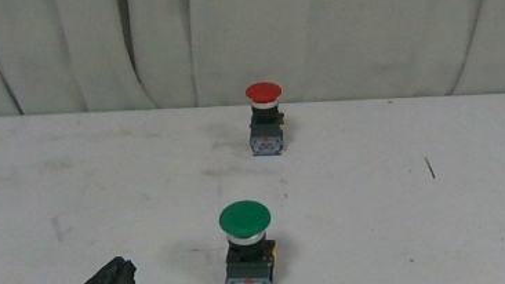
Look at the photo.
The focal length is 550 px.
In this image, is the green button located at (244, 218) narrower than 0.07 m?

yep

